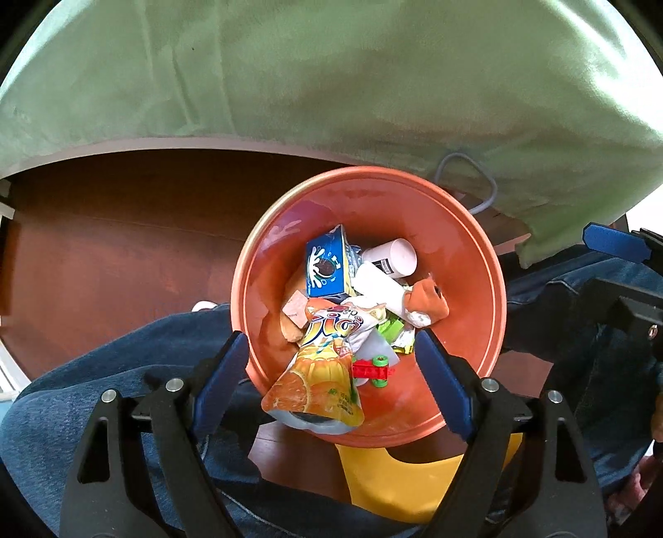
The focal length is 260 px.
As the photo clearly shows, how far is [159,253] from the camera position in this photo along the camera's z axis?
18.22 inches

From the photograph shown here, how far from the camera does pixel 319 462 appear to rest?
45.0cm

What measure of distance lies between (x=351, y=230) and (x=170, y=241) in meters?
0.40

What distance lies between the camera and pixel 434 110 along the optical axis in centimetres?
15.1

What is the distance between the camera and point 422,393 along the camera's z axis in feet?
0.80

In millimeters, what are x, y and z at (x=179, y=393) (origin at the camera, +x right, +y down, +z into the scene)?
(-50, 40, 65)

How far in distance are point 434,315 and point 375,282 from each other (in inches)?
3.19

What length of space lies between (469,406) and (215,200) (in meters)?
0.55

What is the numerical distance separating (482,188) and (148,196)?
2.146ft

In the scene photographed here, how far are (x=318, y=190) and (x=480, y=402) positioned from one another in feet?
0.62

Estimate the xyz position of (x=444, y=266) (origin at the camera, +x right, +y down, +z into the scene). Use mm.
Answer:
(127, -4, 270)

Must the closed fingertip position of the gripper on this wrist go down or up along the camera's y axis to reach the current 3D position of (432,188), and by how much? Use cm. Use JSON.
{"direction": "up", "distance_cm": 10.5}

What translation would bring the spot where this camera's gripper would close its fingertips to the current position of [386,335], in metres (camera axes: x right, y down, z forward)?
(0.070, 0.051, 0.191)

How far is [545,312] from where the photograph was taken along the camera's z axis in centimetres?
24.7

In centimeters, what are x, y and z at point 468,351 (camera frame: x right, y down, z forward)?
(14.1, 8.5, 22.8)

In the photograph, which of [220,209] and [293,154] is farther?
[220,209]

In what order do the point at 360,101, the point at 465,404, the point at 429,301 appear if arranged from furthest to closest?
the point at 429,301
the point at 360,101
the point at 465,404

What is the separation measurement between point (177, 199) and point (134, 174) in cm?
19.0

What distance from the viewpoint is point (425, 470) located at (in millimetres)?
239

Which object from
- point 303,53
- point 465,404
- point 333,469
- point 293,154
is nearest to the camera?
point 465,404

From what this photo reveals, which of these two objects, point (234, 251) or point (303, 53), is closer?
point (303, 53)

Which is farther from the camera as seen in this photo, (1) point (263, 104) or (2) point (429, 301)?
(2) point (429, 301)

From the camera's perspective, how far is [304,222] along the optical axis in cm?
25.0

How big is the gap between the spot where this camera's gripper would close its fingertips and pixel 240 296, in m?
0.10

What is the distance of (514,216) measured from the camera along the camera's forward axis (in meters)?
0.25

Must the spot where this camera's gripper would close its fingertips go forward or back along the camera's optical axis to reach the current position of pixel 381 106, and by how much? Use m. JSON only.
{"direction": "forward", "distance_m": 0.030}

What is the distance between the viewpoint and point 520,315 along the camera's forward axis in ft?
0.95
